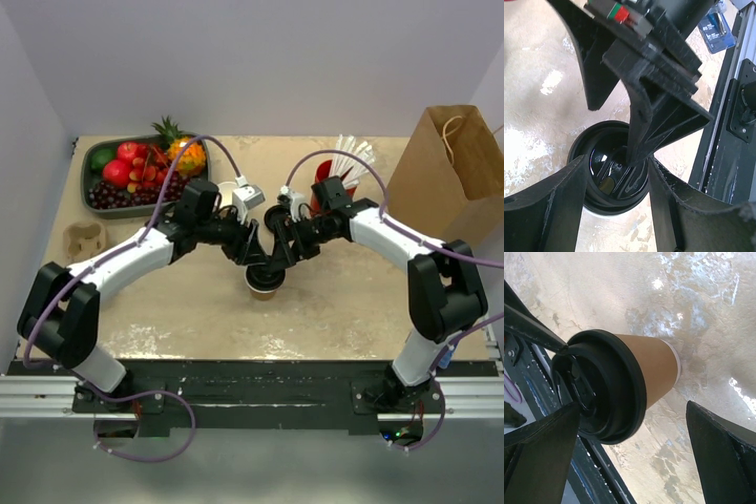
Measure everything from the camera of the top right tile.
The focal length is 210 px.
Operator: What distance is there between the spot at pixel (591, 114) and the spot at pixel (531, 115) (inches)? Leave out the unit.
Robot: 3.2
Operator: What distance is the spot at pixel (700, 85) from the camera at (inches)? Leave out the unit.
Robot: 16.4
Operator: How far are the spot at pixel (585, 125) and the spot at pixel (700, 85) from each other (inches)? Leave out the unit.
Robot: 10.0
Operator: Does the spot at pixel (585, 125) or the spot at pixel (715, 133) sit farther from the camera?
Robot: spot at pixel (715, 133)
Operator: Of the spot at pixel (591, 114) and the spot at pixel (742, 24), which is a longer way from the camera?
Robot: spot at pixel (742, 24)
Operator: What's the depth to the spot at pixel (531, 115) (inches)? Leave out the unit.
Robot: 10.3
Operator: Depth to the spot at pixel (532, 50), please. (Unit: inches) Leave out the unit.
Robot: 10.9
